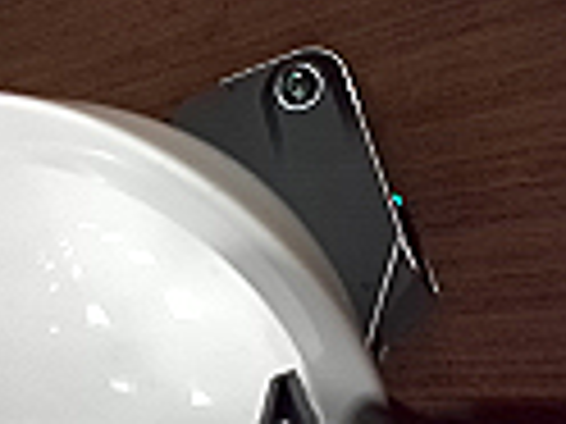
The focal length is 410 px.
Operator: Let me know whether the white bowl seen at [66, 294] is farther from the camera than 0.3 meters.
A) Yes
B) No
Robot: B
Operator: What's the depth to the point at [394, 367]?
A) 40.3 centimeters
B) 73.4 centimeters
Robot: B
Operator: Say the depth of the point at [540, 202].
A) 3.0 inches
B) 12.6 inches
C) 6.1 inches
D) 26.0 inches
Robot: D
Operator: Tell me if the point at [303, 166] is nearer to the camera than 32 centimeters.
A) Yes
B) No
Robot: B
